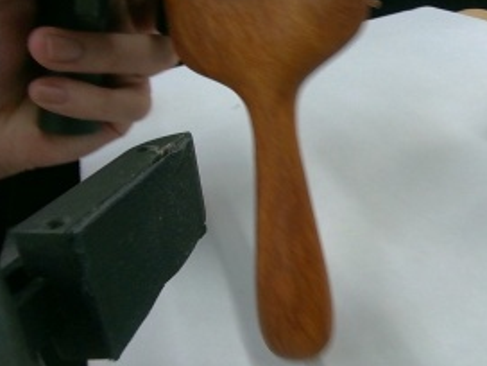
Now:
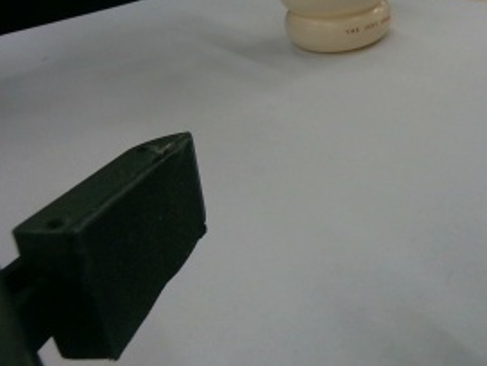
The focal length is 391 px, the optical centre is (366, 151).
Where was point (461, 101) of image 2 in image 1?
out of view
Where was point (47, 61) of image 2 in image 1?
[238, 108]
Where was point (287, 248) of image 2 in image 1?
out of view
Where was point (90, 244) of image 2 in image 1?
on the gripper
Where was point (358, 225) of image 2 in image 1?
out of view
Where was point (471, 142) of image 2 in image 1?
out of view
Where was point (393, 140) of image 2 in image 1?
out of view
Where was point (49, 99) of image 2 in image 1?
[250, 175]
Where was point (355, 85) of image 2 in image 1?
out of view
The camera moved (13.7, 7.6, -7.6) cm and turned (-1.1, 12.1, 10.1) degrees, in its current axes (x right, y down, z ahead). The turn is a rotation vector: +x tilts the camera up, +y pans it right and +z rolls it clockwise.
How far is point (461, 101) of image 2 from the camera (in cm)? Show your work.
Same point in image 1: out of view, so can't triangulate
Depth by eye ≈ 27.1 cm
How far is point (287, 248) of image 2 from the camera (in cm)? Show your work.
Same point in image 1: out of view, so can't triangulate
Depth by eye ≈ 17.9 cm
